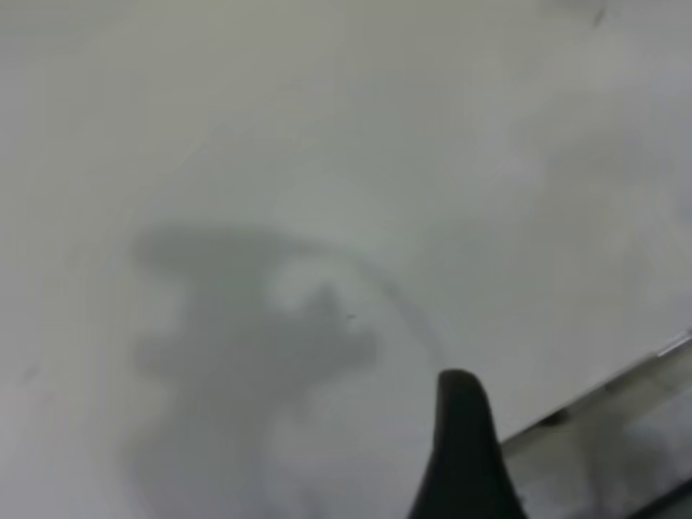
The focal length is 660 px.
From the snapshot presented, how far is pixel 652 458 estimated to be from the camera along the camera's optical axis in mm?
873

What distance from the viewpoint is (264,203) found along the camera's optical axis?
46.1cm

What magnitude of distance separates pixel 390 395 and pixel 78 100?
0.962ft

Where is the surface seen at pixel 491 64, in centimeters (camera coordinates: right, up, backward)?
(10.0, 14.7, -48.1)

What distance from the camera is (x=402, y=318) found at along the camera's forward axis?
0.479 metres

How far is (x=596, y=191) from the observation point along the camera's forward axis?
49.5 cm

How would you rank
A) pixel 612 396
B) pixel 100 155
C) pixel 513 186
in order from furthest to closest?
1. pixel 612 396
2. pixel 513 186
3. pixel 100 155

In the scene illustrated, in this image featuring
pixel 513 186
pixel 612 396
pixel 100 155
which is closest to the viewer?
pixel 100 155

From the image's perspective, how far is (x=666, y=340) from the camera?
0.508 m

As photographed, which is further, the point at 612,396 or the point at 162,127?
the point at 612,396

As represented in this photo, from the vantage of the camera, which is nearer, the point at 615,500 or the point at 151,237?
the point at 151,237

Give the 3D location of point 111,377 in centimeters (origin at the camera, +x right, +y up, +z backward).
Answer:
(-16.3, -7.5, -45.0)

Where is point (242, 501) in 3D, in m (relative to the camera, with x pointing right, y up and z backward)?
(-0.077, -0.164, -0.467)

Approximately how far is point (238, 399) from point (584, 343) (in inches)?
10.17

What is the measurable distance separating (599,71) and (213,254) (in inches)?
12.26

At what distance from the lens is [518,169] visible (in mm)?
487

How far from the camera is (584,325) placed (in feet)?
1.636

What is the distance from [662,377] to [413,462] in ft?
1.744

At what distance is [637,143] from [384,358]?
0.248 m

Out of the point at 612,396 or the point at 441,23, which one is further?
the point at 612,396

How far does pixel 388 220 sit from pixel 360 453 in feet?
0.556

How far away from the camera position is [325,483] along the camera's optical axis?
47.5cm

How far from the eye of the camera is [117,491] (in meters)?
0.454
